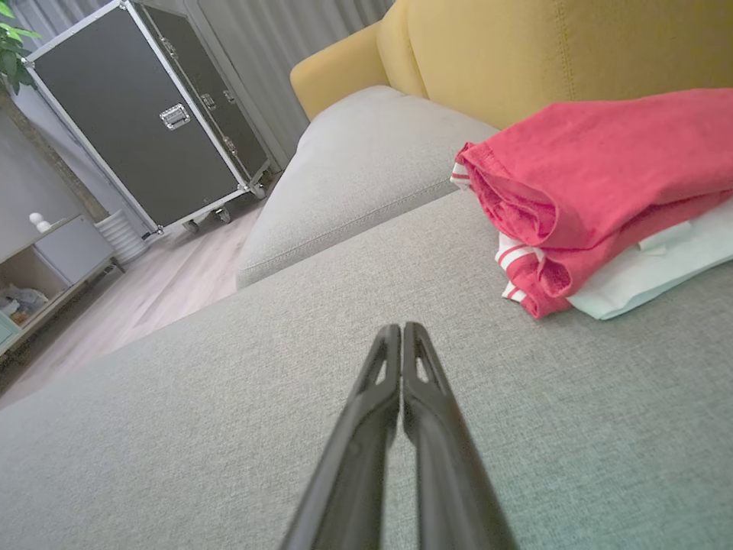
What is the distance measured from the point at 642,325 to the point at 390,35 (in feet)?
6.236

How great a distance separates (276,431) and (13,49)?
11.771 feet

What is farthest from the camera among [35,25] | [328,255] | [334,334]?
[35,25]

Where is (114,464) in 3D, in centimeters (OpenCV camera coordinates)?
(-17.2, 12.9, 25.6)

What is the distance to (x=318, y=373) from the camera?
0.239 m

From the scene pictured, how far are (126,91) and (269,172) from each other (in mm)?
1224

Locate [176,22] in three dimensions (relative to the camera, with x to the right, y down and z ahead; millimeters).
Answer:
(-1264, -1687, 2698)

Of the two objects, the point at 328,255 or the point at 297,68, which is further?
the point at 297,68

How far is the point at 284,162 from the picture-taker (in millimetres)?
3651

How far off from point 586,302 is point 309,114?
2841 mm

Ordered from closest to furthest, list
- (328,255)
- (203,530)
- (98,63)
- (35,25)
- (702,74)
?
1. (203,530)
2. (328,255)
3. (702,74)
4. (98,63)
5. (35,25)

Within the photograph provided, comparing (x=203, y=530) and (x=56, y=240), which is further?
(x=56, y=240)

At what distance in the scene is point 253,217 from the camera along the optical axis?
8.382 feet

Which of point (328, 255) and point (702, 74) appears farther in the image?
point (702, 74)

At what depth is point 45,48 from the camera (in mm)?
2208

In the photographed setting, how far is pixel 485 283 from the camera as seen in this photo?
9.53 inches

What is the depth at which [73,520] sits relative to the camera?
0.229m

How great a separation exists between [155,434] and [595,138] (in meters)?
0.344

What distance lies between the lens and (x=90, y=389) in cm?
38.8

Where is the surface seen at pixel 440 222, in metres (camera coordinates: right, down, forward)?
(0.071, -0.049, 0.356)

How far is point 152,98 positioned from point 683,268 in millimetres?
2799

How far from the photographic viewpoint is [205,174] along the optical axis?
2.576 metres

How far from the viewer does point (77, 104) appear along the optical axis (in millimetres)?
2355
